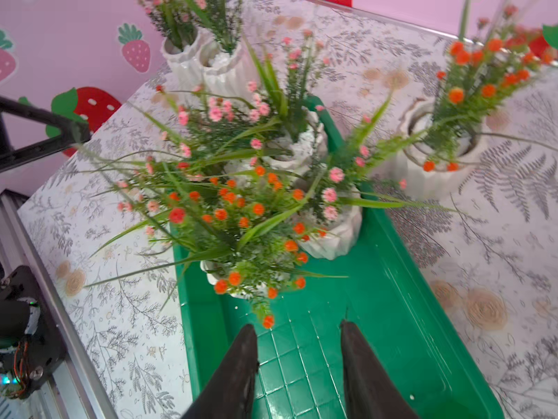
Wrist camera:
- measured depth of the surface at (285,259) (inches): 7
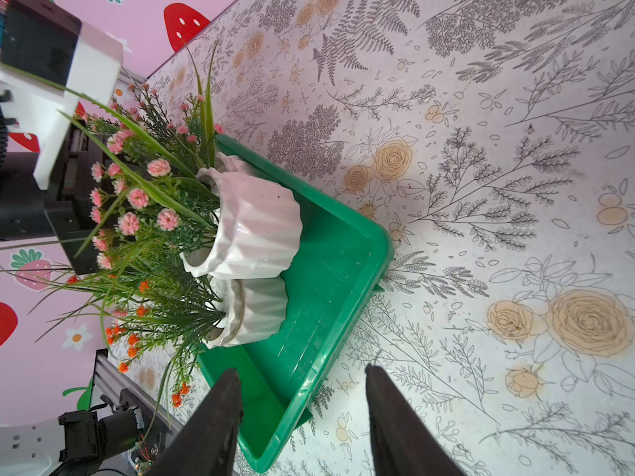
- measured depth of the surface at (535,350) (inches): 8
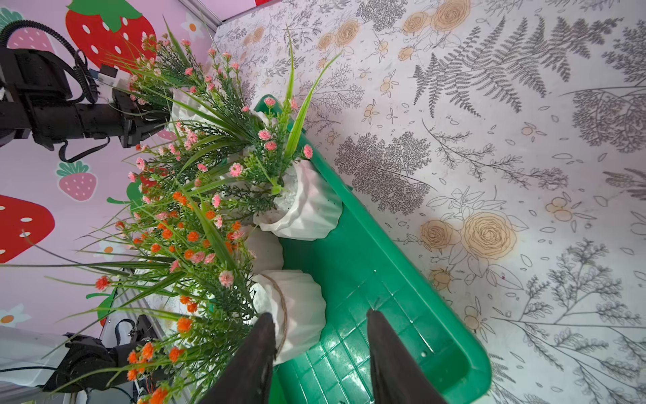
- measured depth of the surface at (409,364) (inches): 3
